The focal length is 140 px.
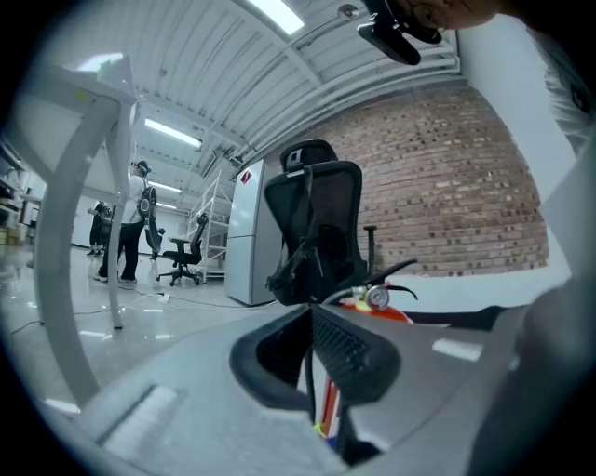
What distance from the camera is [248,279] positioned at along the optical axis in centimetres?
115.2

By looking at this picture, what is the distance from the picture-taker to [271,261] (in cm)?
133.7

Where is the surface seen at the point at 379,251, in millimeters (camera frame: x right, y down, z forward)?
(608, 129, 1074)

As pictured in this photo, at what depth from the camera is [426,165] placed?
0.897m

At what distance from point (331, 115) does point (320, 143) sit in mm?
1714

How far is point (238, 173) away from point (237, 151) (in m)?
0.725

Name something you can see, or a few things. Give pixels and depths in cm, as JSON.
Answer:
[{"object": "black office chair", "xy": [312, 223], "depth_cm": 51.7}]

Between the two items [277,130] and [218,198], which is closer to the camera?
[277,130]

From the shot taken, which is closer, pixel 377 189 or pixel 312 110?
pixel 377 189

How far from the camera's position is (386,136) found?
113.6 centimetres

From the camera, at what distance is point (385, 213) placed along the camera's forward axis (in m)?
1.089

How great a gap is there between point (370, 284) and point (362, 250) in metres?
1.050

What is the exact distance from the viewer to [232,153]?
8.557 ft

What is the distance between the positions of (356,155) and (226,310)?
6.326 feet

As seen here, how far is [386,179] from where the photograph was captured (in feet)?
3.634

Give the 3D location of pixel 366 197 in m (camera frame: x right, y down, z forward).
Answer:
(0.562, -0.355, 1.212)

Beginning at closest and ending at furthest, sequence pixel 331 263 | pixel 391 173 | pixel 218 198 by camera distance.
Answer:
pixel 331 263, pixel 391 173, pixel 218 198

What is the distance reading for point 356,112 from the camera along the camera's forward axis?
138.1cm
